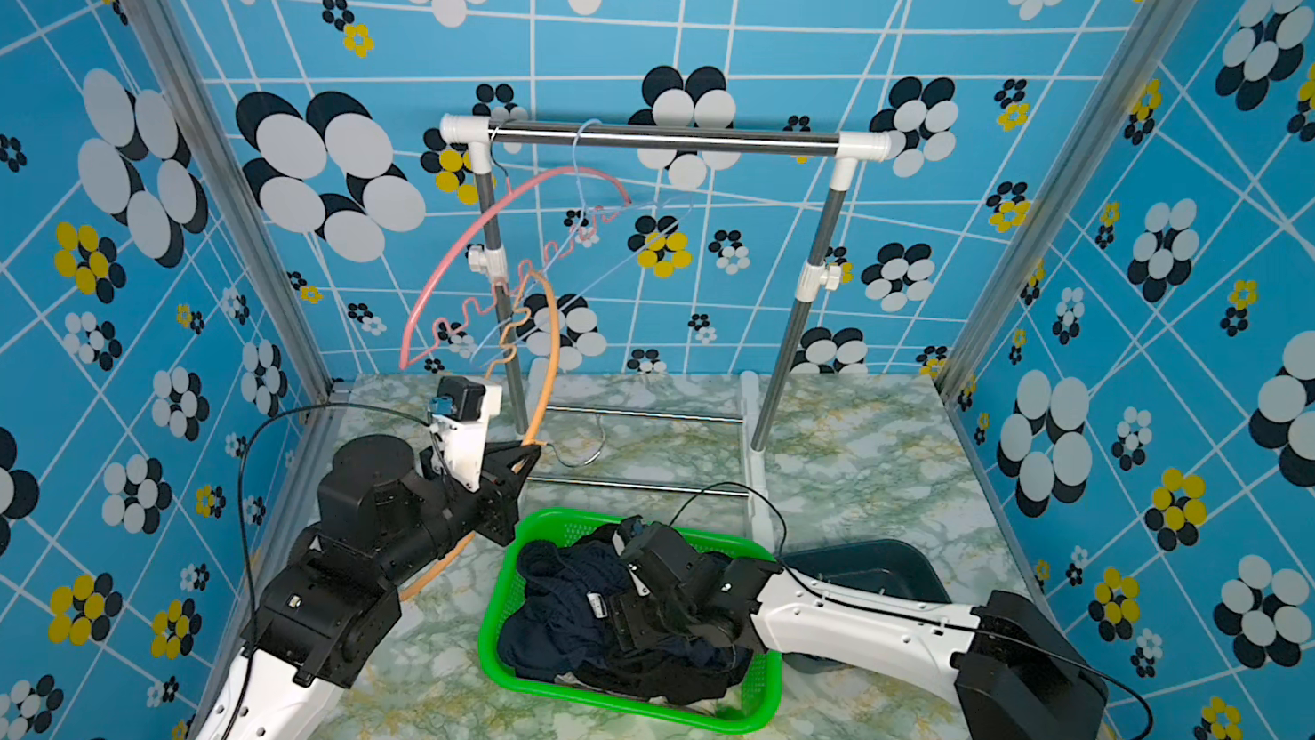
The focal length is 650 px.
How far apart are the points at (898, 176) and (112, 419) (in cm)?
108.0
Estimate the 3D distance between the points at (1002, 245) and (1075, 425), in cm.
30.5
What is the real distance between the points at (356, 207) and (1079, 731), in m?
1.046
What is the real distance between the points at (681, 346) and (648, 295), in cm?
13.9
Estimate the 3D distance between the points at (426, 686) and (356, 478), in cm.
52.9
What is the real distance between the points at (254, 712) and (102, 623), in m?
0.458
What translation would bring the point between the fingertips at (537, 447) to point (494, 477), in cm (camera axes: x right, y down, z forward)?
-2.8, 2.4, -9.2
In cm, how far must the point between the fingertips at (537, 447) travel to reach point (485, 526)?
10.3
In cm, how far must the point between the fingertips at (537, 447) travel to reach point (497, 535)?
10.9
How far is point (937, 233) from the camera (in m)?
1.024
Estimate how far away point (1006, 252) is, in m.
1.040
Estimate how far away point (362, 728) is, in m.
0.847
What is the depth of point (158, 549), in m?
0.821
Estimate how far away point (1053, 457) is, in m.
0.996
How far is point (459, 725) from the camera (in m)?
0.848
